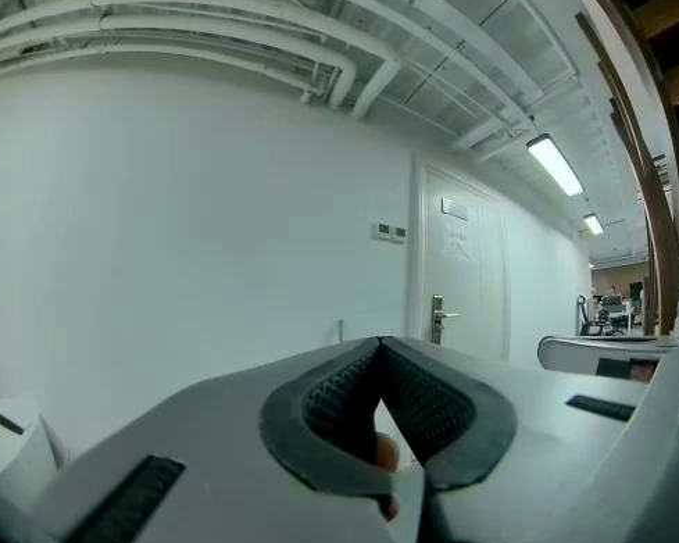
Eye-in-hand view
Can you tell me whether point (567,204) or point (208,288) is closer to the camera? point (208,288)
For this image, determine the depth of point (414,129). I need it in cm. Spell it out. one hundred thirty-one centimetres
What is the true 3D distance from point (367,204) to point (414,129) (cm)? Spell it out. eighty-three centimetres
Which is at a greater distance from the camera, point (206,264) or point (367,204)? point (367,204)
